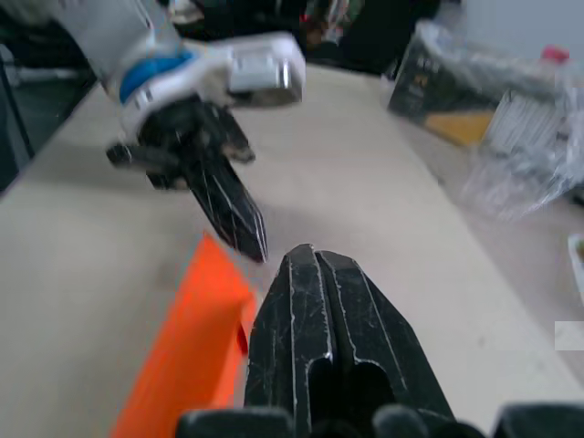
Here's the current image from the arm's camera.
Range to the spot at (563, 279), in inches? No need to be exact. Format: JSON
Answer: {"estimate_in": 12}
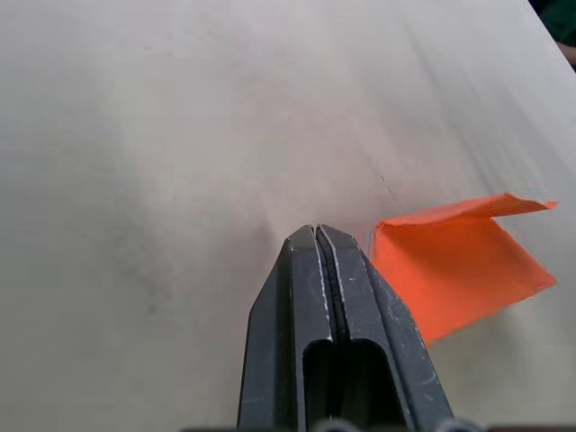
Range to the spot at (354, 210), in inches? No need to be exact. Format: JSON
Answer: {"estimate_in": 6}
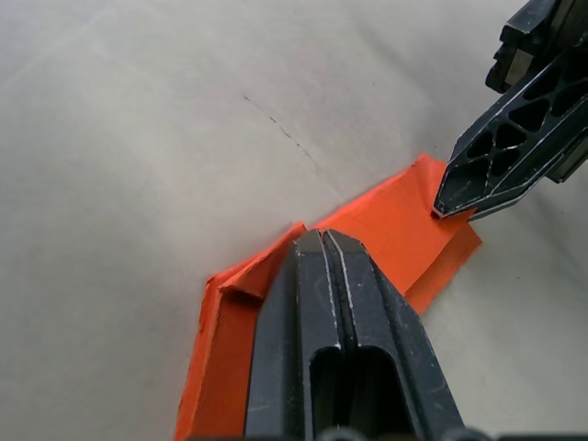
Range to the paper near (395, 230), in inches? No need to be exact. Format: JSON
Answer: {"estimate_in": 5}
